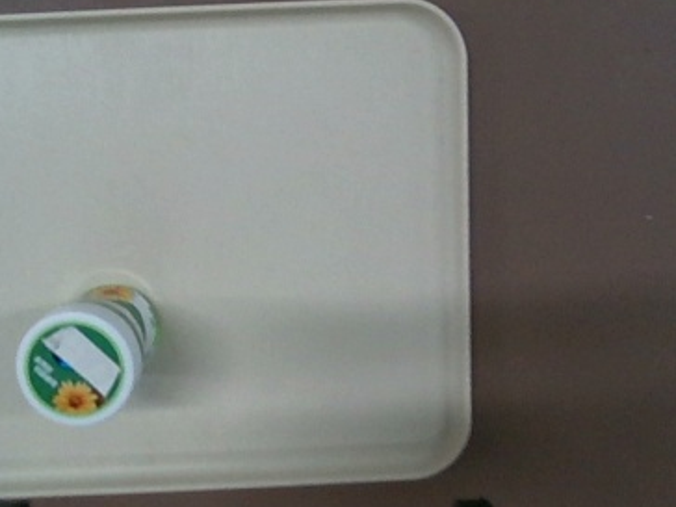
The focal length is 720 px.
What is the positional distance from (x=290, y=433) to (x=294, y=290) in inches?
3.34

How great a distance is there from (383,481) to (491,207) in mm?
173

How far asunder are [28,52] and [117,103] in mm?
54

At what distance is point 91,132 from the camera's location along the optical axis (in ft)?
1.260

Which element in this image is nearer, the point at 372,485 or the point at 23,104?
the point at 23,104

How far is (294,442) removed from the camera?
16.43 inches

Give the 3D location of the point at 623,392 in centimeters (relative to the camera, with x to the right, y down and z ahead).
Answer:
(16.8, 8.2, 43.3)

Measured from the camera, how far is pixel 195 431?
0.412m

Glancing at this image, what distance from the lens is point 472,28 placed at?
397 mm

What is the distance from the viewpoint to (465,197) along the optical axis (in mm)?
405

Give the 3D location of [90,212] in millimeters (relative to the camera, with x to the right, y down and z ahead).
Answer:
(-138, -23, 390)

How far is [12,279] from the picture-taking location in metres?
0.390

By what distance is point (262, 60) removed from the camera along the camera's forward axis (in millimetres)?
387

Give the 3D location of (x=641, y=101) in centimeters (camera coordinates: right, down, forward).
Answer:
(16.9, -8.5, 41.1)

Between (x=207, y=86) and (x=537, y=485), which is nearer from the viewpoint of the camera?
(x=207, y=86)

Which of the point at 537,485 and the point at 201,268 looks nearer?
the point at 201,268

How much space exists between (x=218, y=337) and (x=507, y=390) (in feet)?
0.565

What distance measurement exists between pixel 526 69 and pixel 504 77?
0.043 feet

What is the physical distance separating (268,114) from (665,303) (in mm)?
254

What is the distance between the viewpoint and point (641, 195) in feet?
1.371

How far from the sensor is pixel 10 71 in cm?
37.6
